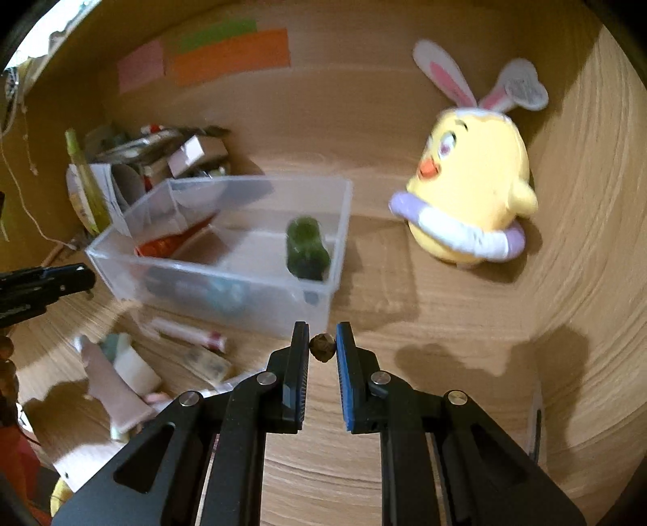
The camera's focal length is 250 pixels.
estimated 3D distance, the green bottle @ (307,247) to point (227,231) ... 0.152 m.
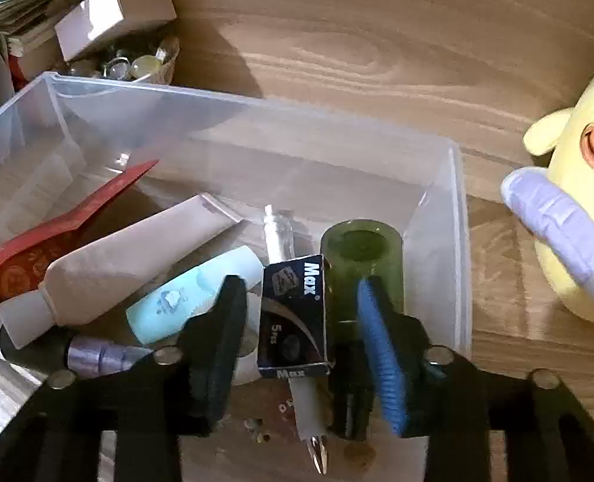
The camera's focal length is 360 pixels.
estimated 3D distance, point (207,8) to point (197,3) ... 0.010 m.
